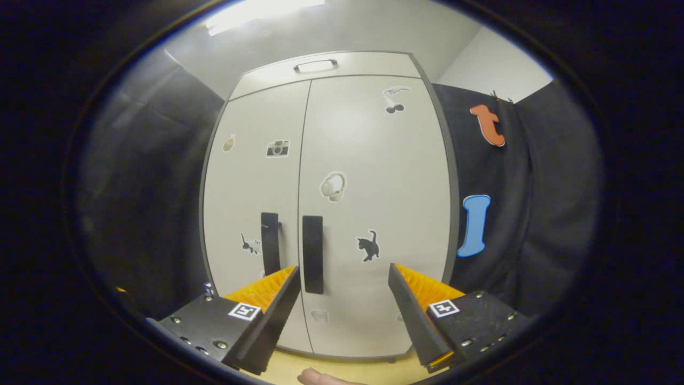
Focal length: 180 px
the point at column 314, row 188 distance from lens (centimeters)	27.4
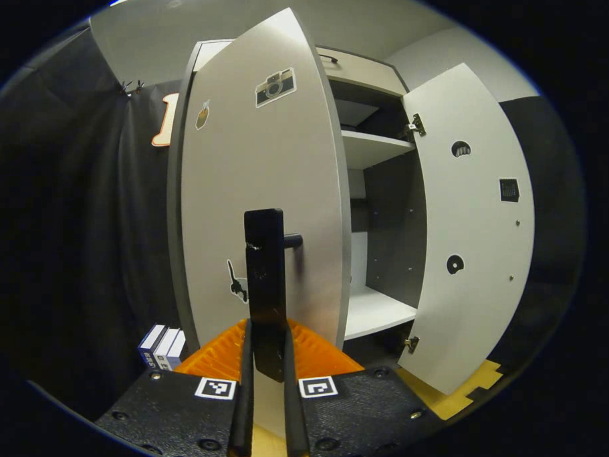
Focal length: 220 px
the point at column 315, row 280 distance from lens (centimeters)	14.4
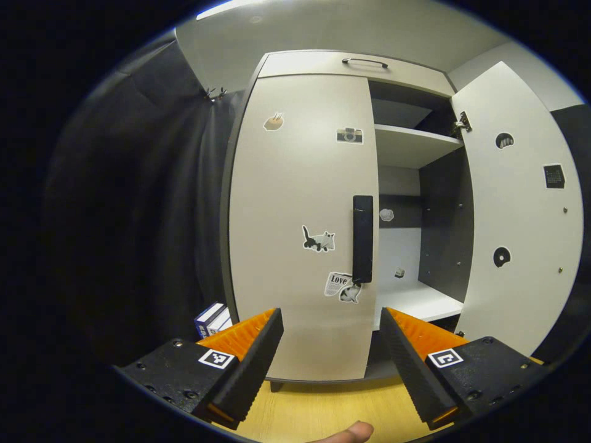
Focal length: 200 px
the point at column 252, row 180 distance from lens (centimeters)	31.6
